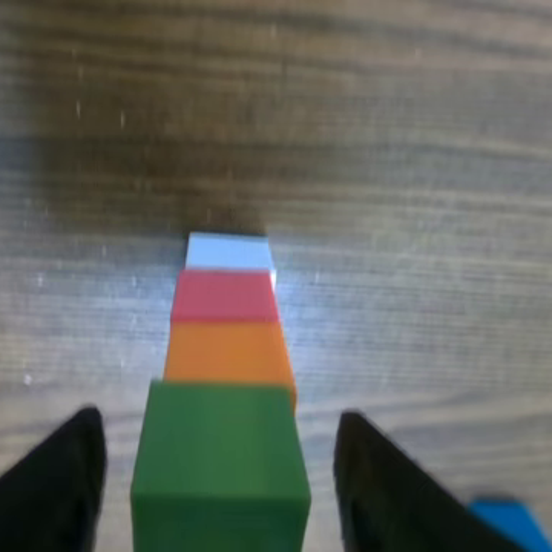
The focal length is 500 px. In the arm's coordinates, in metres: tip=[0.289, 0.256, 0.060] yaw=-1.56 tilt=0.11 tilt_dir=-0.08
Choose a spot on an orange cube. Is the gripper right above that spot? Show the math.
Orange cube: at (221, 351)
Spot straight below the gripper: (219, 284)
Offset right in the image ≈ 0.001 m
Offset up in the image ≈ 0.013 m, ignoring height (the point only appears below the landing spot because of the viewpoint)
Image right, in the arm's axes = (cos(yaw), sin(yaw)) = (cos(-1.56), sin(-1.56)) = (0.011, -1.000)
Image up, in the arm's axes = (-sin(yaw), cos(yaw)) = (1.000, 0.011)
Move = offset right × image right + offset up × image up = 0.001 × (0.011, -1.000) + 0.013 × (1.000, 0.011) = (0.013, -0.001) m
Target = tip + move = (0.289, 0.256) + (0.013, -0.001) = (0.302, 0.255) m
Distance to move = √(0.013² + (-0.001)²) = 0.013 m
Lined up (within 0.02 m)? 0.013 < 0.02, so yes
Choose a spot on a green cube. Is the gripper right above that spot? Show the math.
Green cube: at (221, 492)
Spot straight below the gripper: (219, 284)
Offset right in the image ≈ 0.001 m
Offset up in the image ≈ 0.011 m, ignoring height (the point only appears below the landing spot because of the viewpoint)
Image right, in the arm's axes = (cos(yaw), sin(yaw)) = (cos(-1.56), sin(-1.56)) = (0.011, -1.000)
Image up, in the arm's axes = (-sin(yaw), cos(yaw)) = (1.000, 0.011)
Move = offset right × image right + offset up × image up = 0.001 × (0.011, -1.000) + 0.011 × (1.000, 0.011) = (0.011, -0.001) m
Target = tip + move = (0.289, 0.256) + (0.011, -0.001) = (0.300, 0.255) m
Distance to move = √(0.011² + (-0.001)²) = 0.011 m
Lined up (within 0.02 m)? 0.011 < 0.02, so yes
